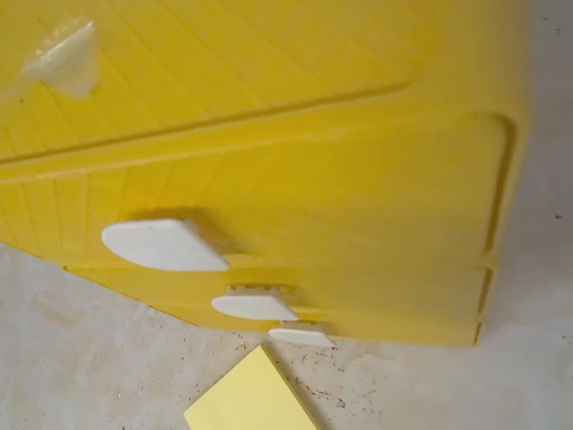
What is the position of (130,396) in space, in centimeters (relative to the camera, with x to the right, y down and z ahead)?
(-12.9, 13.9, 33.3)

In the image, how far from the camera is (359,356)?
0.290 meters

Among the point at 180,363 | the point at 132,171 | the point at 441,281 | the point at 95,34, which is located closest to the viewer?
the point at 132,171

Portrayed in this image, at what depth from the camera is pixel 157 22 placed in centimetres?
12.4

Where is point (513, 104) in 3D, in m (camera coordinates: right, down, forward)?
(0.036, -0.016, 0.083)

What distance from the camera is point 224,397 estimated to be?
0.980 ft

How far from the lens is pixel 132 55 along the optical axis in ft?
0.406

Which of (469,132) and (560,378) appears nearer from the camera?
(469,132)

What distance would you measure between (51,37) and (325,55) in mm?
96

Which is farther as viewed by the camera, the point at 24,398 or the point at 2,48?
the point at 24,398

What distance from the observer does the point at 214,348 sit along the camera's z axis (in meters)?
0.326

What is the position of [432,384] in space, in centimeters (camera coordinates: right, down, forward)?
(8.4, 9.5, 27.1)

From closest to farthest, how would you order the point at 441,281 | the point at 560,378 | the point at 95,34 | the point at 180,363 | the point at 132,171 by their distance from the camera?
the point at 132,171 → the point at 95,34 → the point at 441,281 → the point at 560,378 → the point at 180,363

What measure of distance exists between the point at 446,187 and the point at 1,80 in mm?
142

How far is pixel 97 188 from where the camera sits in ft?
0.401

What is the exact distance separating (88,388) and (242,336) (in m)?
0.152

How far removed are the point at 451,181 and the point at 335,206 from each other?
28 mm

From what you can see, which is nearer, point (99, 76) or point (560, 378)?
point (99, 76)

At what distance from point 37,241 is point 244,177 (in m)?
0.109

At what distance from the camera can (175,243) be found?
13.4cm

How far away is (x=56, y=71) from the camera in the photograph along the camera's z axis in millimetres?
134

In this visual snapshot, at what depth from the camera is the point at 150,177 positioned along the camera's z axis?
0.113 meters
